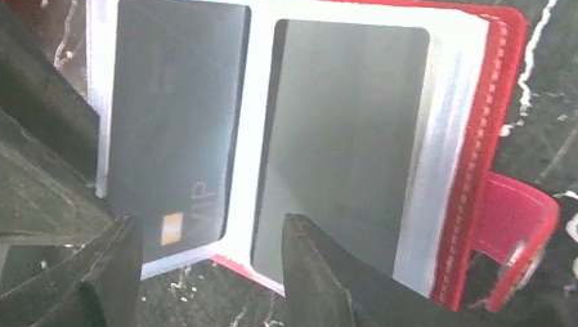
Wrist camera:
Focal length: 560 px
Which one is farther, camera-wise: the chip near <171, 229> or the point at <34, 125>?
the chip near <171, 229>
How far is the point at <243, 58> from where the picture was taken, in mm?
190 millimetres
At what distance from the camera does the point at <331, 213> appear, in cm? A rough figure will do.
17 centimetres
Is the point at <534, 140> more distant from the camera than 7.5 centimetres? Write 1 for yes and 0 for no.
1
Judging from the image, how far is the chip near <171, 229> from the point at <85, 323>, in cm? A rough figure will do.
10 centimetres
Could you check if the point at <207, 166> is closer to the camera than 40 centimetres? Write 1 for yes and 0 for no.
1
